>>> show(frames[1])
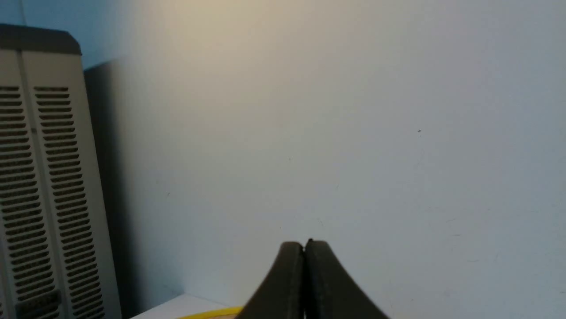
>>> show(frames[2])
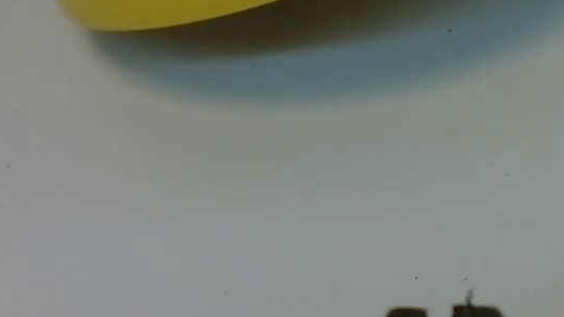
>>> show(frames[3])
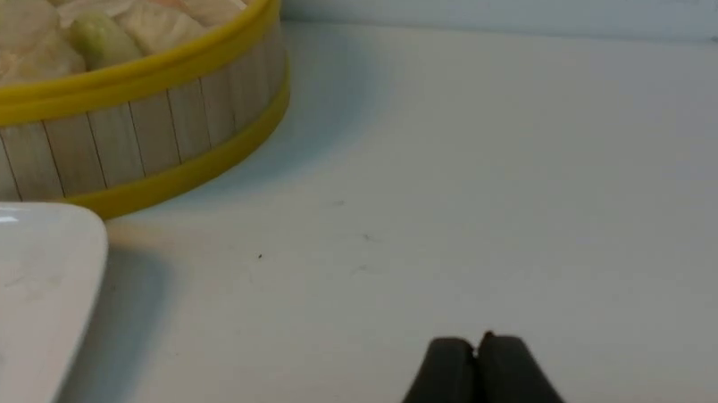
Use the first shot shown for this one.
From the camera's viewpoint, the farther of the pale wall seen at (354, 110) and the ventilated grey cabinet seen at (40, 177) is the ventilated grey cabinet.
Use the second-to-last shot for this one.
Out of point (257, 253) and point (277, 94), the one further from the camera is point (277, 94).
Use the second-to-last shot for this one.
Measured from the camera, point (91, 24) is 0.387 m away.
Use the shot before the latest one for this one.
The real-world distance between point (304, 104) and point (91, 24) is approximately 0.089 m.
